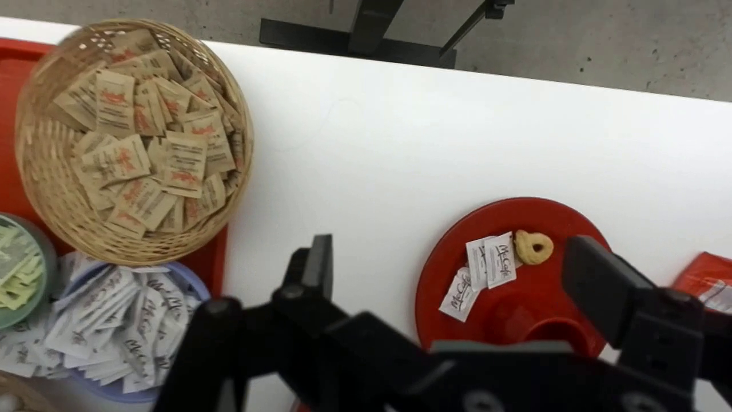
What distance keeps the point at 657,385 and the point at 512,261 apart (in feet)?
1.534

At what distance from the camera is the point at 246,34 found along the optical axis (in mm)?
1392

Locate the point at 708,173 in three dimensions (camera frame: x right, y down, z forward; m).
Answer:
(0.450, -0.043, 0.550)

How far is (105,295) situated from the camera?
42.6 cm

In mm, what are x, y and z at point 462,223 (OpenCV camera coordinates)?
(116, 21, 502)

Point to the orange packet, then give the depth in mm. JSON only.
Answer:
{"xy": [706, 282], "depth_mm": 547}

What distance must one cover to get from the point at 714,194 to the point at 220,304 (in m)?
0.670

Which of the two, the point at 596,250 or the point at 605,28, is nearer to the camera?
the point at 596,250

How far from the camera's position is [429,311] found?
513mm

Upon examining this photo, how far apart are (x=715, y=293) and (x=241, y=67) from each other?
25.89 inches

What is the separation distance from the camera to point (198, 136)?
42.8 centimetres

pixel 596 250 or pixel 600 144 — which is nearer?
pixel 596 250

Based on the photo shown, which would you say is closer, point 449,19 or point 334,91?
point 334,91

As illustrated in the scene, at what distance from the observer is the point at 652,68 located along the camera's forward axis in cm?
163.5

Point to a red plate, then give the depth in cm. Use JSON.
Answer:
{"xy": [543, 214], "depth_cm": 51.1}

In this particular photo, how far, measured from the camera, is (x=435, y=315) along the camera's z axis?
1.692 feet

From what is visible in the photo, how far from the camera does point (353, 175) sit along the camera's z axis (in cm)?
50.7

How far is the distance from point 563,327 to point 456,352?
0.457 meters

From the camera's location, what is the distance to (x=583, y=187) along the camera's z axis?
1.757ft
